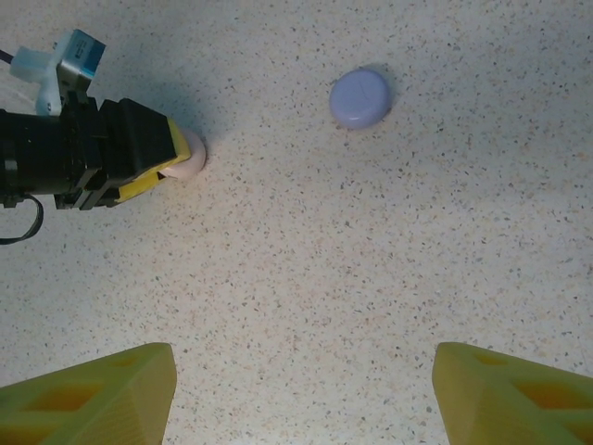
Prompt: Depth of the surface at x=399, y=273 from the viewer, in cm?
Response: 27.0 centimeters

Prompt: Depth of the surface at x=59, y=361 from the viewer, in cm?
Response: 36.9 centimeters

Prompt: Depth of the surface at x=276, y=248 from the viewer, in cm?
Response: 30.8 centimeters

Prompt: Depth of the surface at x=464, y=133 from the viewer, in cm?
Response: 27.2 centimeters

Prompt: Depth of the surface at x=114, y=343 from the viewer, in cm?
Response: 34.9 centimeters

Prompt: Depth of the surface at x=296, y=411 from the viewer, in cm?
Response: 27.7 centimeters

